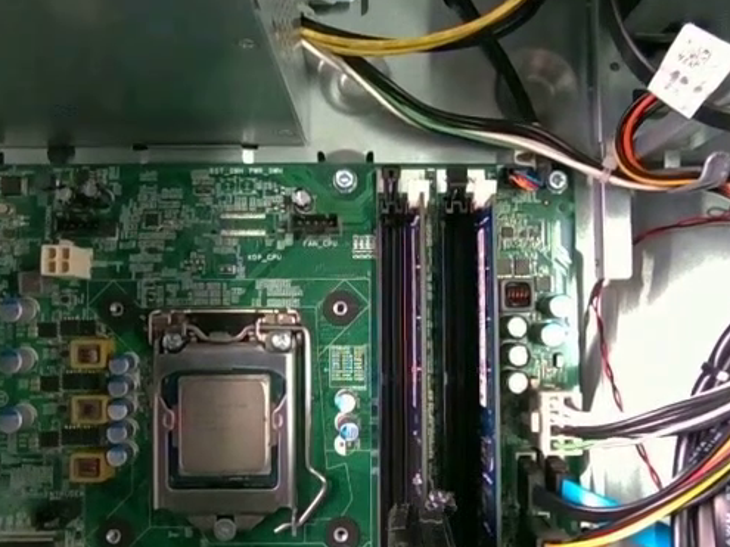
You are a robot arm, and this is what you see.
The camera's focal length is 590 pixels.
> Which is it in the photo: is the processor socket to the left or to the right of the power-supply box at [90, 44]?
right
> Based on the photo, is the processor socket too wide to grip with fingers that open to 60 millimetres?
no
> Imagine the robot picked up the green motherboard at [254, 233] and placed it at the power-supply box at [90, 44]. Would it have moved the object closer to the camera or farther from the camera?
closer
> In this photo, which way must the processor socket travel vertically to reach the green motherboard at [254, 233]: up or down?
up
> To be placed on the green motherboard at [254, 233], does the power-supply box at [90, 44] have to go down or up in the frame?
down
